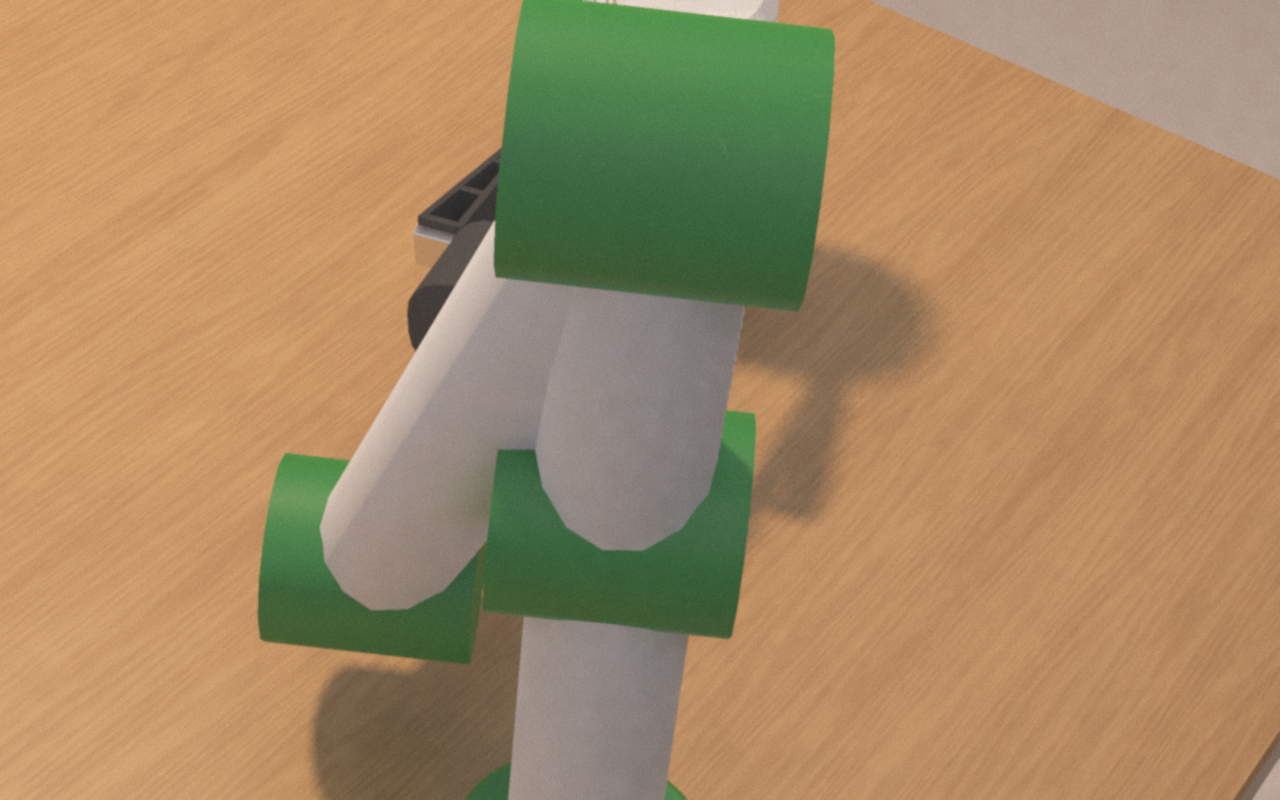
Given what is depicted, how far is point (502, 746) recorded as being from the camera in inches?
35.36

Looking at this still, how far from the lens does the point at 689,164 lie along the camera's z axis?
54.9 centimetres

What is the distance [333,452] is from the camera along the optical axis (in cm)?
100.7

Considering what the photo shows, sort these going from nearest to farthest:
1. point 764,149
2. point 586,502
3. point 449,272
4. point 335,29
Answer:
point 764,149, point 586,502, point 449,272, point 335,29

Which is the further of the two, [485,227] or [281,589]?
[485,227]

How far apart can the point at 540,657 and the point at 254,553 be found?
0.252 m

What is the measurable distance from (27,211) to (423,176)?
0.598 ft

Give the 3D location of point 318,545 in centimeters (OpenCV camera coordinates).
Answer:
(-10.9, 4.9, 82.9)

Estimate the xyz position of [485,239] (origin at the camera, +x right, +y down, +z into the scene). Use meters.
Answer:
(-0.041, -0.042, 0.646)

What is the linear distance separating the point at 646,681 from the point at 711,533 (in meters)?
0.070

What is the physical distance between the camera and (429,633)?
2.747 ft

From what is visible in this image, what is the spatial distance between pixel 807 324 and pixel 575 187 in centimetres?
55.3

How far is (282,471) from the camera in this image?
2.770 ft

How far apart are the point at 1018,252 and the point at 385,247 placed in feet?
0.972

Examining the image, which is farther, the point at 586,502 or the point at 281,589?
the point at 281,589

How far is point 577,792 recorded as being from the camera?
76.9 centimetres

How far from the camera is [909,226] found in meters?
1.158

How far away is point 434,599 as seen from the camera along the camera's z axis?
2.725 ft

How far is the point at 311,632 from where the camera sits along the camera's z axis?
84.3cm

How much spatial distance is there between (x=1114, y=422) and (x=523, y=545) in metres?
0.446

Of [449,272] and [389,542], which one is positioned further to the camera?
[449,272]

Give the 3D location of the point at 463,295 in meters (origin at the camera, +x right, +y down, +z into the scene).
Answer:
(-0.047, -0.028, 0.655)

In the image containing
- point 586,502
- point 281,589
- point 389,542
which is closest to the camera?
point 586,502
